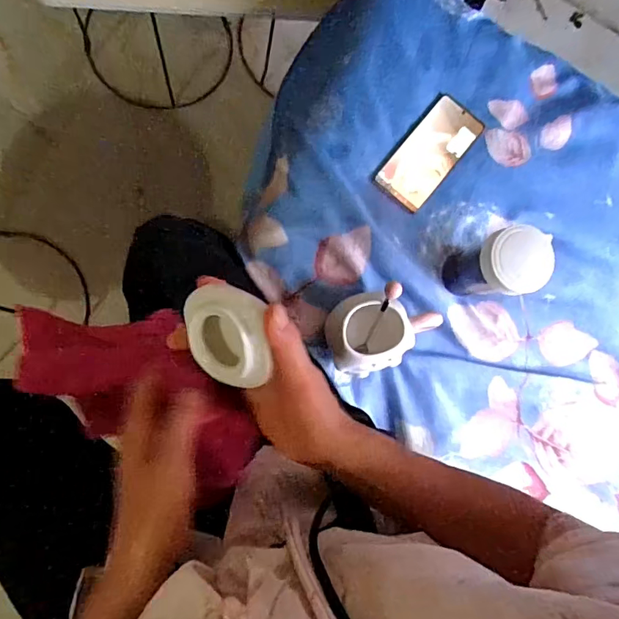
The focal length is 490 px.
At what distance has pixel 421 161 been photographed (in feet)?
2.09

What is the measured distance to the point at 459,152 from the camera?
2.088 ft

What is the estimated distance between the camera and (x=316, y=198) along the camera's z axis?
60.8cm

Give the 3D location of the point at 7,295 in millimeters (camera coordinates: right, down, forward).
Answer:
(-655, -30, 1068)

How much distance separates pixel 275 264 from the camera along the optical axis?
0.61 meters

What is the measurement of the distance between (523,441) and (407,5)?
23.02 inches

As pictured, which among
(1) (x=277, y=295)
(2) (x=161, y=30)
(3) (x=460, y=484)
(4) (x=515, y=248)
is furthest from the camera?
(2) (x=161, y=30)

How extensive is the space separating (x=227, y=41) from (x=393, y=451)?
1113 mm

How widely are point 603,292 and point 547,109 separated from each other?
0.26m

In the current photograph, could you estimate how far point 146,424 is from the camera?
364 millimetres

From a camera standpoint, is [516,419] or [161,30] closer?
[516,419]

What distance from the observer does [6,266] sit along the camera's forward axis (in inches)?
41.41

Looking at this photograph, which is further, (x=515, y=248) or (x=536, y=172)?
(x=536, y=172)

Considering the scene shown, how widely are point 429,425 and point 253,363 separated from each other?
0.34 m

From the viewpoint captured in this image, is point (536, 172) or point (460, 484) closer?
point (460, 484)

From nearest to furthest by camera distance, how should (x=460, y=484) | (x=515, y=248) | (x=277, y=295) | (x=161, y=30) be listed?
1. (x=460, y=484)
2. (x=515, y=248)
3. (x=277, y=295)
4. (x=161, y=30)

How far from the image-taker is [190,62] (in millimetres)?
1150

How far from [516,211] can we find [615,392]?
0.28 m

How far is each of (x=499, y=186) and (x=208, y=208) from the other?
802mm

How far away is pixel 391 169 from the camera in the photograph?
2.079 ft

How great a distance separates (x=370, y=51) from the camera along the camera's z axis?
0.62 metres

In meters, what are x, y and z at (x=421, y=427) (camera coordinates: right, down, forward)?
(0.139, 0.146, 0.600)

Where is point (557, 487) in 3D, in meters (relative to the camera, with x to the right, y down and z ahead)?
(0.318, 0.228, 0.614)
